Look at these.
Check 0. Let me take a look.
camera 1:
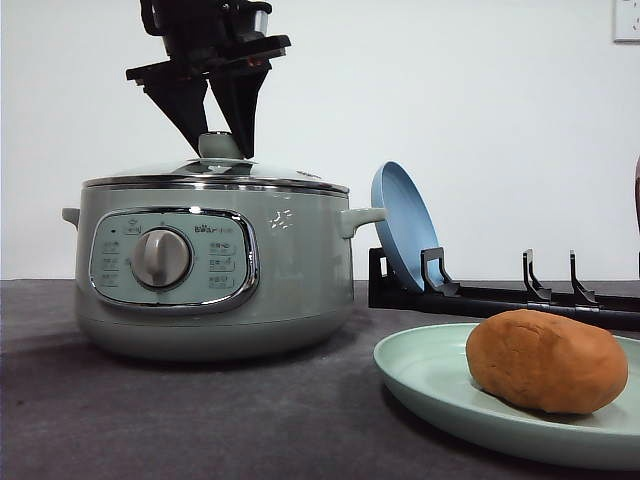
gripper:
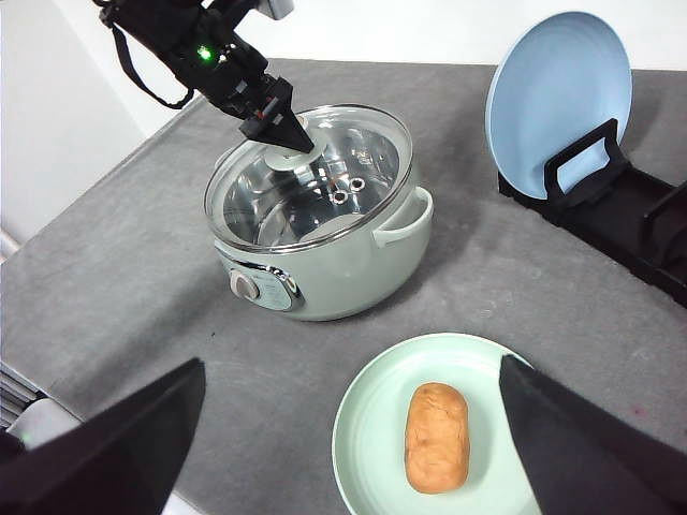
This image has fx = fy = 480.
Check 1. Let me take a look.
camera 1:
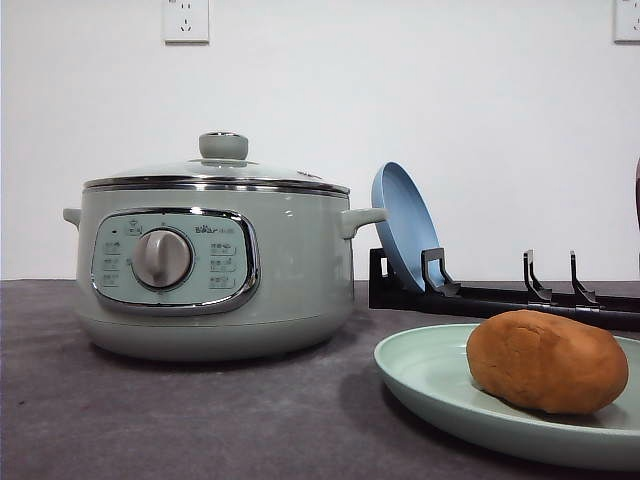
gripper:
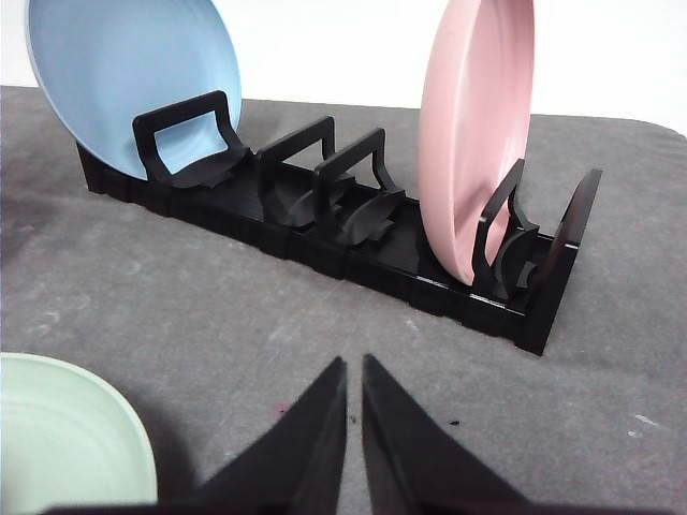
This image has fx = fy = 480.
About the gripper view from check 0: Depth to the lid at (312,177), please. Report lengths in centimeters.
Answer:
60.5 centimeters.
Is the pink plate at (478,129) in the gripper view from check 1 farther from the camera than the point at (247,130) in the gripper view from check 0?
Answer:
No.
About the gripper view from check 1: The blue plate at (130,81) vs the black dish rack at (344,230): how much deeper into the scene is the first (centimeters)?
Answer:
6.5 centimeters.
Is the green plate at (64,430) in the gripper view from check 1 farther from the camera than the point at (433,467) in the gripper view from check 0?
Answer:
No.
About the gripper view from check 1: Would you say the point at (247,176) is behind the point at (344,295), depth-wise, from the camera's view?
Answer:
Yes.
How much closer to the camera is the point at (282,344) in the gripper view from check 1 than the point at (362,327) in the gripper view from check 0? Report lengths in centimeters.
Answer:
25.1 centimeters.
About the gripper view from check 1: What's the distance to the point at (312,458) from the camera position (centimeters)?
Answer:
7.7 centimeters.
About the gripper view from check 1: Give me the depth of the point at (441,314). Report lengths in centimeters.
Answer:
31.7 centimeters.
